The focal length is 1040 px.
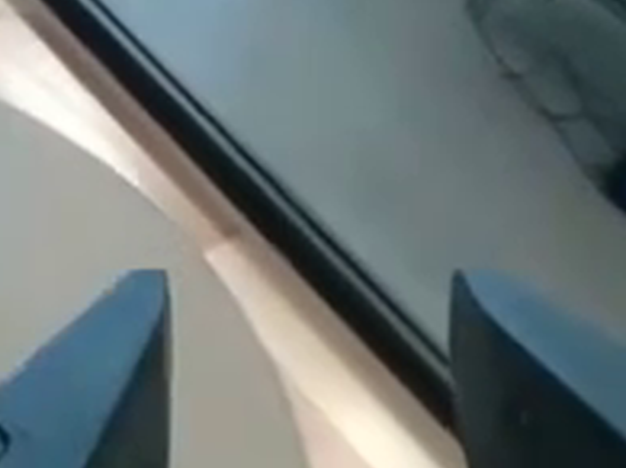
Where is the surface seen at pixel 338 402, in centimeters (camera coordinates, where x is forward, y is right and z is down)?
(46.5, 1.0, 7.2)

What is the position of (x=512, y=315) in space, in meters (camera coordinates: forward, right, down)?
(0.096, 0.017, 0.007)

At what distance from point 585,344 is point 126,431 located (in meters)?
0.039

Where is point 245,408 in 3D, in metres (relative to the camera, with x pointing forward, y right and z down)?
(0.433, -0.029, 0.071)

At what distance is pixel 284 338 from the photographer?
0.475m

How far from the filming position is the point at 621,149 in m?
2.935

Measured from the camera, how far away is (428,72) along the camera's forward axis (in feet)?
8.885

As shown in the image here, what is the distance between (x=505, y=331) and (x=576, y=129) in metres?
2.931

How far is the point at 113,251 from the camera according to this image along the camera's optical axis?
17.93 inches

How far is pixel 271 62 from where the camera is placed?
7.732 feet

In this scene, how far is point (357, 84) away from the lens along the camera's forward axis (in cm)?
248.2

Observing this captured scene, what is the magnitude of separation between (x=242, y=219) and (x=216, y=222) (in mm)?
17

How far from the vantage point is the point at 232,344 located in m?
0.455

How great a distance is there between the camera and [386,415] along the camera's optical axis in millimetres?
476

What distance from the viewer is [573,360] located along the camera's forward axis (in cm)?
8.5
